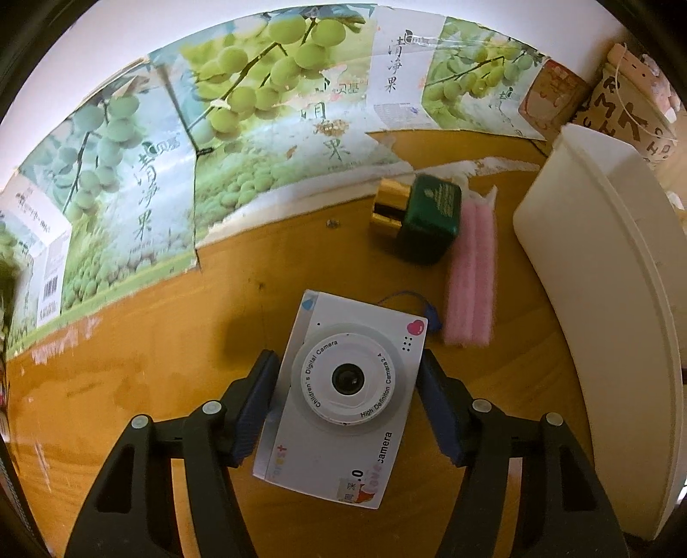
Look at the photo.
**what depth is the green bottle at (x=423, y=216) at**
About 11.3 centimeters

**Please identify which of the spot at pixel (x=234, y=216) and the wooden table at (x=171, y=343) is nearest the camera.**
The wooden table at (x=171, y=343)

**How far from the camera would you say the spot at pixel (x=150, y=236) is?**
About 14.6 centimeters

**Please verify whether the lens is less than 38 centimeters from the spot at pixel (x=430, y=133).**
Yes

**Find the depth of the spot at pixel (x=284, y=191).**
About 15.7 centimeters

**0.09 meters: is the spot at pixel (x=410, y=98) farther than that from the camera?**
Yes

